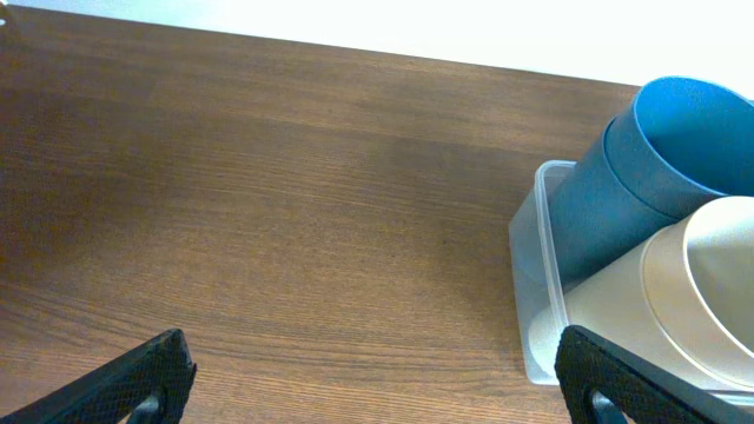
Input: Which side of the fingers is the blue cup at x=679, y=140 on, and how far over? Report lengths in centimetres. Roughly is fine.
Output: right by 21 centimeters
Input: What's the approach-axis offset to the blue cup at x=679, y=140 from the fingertips? Report lengths in centimetres. Roughly is fine.
Output: 19 centimeters
